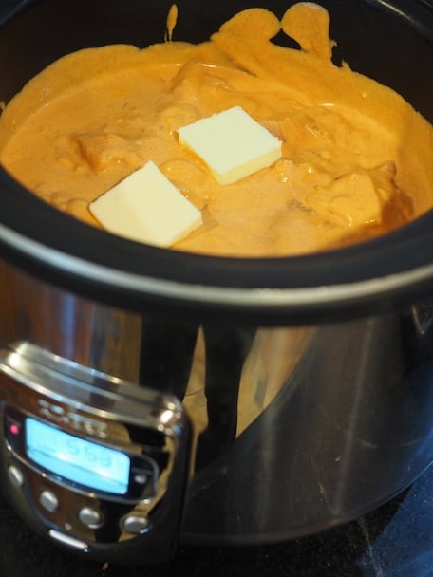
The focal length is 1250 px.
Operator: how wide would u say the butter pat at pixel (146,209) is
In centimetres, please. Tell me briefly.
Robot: Around 3.9 cm across.
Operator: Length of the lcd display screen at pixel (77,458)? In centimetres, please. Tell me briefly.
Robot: Around 5.0 cm, longest side.
